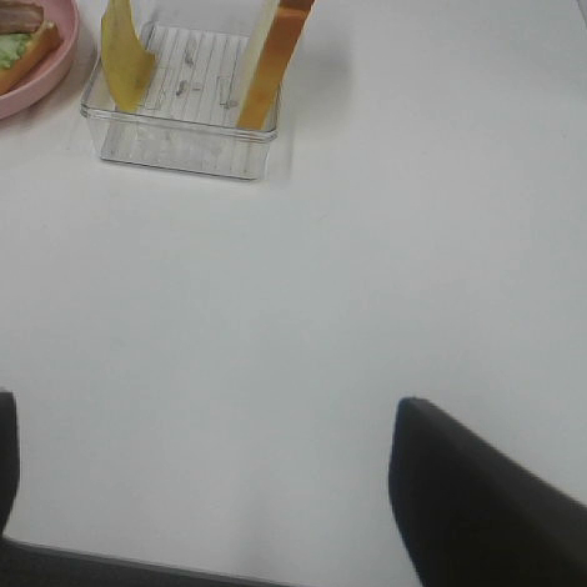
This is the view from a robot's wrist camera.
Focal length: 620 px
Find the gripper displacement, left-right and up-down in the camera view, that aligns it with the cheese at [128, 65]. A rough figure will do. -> 54 millimetres left and 54 millimetres up
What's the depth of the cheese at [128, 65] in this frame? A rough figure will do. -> Around 470 millimetres
